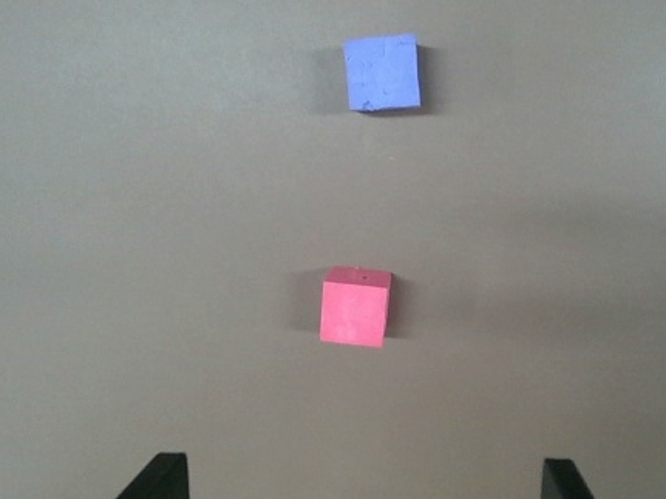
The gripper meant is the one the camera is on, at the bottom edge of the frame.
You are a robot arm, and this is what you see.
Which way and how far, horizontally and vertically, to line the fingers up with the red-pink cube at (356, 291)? left 3.4 cm; up 0.5 cm
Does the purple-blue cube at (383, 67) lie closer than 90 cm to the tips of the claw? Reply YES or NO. YES
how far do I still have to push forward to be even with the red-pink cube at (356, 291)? 39.4 cm
